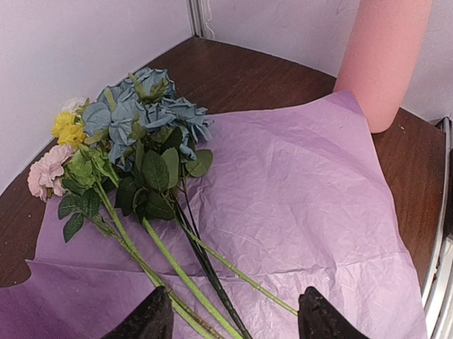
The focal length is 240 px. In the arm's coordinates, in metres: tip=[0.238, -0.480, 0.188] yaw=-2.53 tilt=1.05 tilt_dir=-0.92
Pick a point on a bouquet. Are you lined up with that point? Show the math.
Bouquet: pixel (129, 141)
Where the gripper would land if it went straight down: (245, 315)
Offset right in the picture: about -0.136 m
Offset up in the picture: about 0.184 m
Picture right, in the arm's axes = (cos(yaw), sin(yaw)) = (cos(-2.53), sin(-2.53)) = (-0.819, -0.574)
Picture up, in the arm's axes = (-sin(yaw), cos(yaw)) = (0.574, -0.819)
Move = offset right * picture right + offset up * picture up = -0.136 * (-0.819, -0.574) + 0.184 * (0.574, -0.819) = (0.217, -0.073) m
Target = tip + move = (0.238, -0.480) + (0.217, -0.073) = (0.455, -0.553) m
Length of the move = sqrt(0.217^2 + (-0.073)^2) = 0.229 m
Lined up (within 0.02 m)? 0.229 >= 0.02, so no
